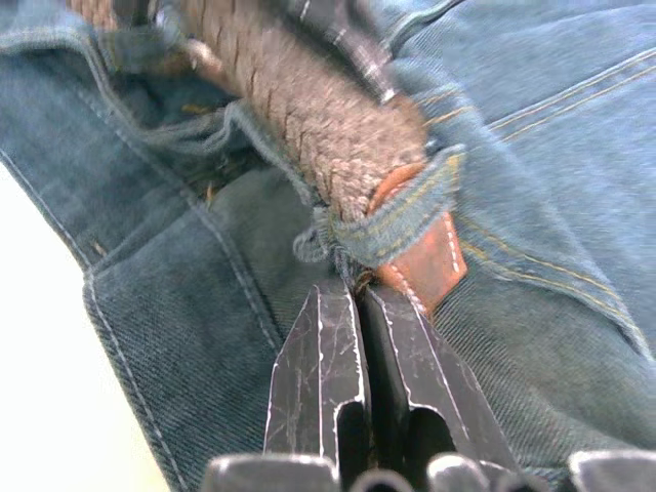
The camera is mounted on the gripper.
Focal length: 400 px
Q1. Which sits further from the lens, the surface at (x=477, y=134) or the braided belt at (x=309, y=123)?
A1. The surface at (x=477, y=134) sits farther back.

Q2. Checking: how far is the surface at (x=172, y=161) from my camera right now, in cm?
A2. Looks like 14.2 cm.

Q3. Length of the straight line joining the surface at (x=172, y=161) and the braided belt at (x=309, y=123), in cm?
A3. Roughly 6.6 cm in a straight line.

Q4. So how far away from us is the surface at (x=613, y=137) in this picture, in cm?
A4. It's 14.8 cm away.

